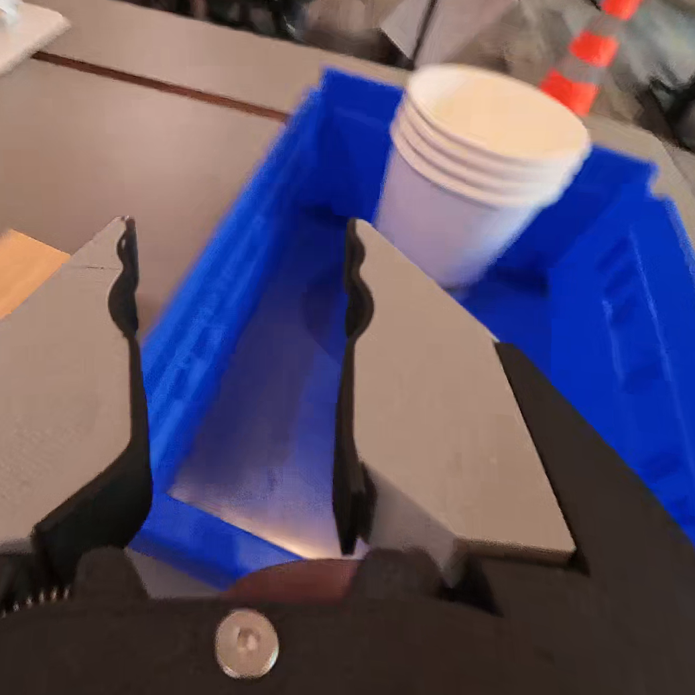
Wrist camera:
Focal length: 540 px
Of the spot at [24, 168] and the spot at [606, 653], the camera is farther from the spot at [24, 168].
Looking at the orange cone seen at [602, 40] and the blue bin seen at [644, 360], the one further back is the orange cone.
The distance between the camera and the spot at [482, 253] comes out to thirty-one centimetres.
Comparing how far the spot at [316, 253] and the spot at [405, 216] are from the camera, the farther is the spot at [316, 253].
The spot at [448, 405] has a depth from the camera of nine centimetres.
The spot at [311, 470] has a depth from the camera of twenty-eight centimetres.
